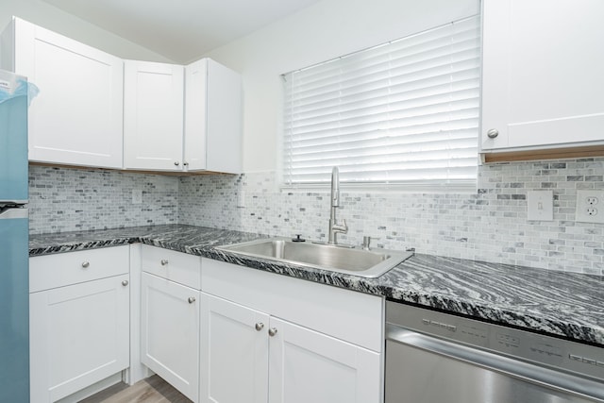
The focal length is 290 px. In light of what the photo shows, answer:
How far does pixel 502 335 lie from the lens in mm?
736

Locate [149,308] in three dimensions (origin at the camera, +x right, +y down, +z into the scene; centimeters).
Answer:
(-96, 67, 180)

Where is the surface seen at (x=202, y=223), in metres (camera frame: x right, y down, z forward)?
(-0.86, 0.19, 2.48)

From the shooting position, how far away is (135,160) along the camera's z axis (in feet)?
6.70

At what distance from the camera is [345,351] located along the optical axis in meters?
0.99

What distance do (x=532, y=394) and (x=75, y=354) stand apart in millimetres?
2067

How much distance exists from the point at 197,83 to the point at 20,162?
43.6 inches

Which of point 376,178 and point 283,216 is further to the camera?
point 283,216

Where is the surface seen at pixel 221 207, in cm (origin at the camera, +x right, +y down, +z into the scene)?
(-65, 5, 233)

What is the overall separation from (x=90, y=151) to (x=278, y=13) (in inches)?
60.2

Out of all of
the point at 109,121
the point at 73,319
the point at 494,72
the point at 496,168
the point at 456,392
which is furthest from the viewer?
the point at 109,121

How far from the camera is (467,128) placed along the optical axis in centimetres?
134

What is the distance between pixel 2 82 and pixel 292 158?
144cm

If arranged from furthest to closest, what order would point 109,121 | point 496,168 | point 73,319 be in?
point 109,121 > point 73,319 > point 496,168

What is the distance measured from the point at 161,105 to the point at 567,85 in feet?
7.20

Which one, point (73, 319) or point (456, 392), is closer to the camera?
point (456, 392)

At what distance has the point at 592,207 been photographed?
1073 mm

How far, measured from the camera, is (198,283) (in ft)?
4.92

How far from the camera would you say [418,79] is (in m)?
1.47

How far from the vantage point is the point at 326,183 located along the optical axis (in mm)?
1806

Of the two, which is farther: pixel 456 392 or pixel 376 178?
pixel 376 178

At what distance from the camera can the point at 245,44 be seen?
7.20 ft

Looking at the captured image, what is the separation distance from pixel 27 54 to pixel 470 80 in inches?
89.8
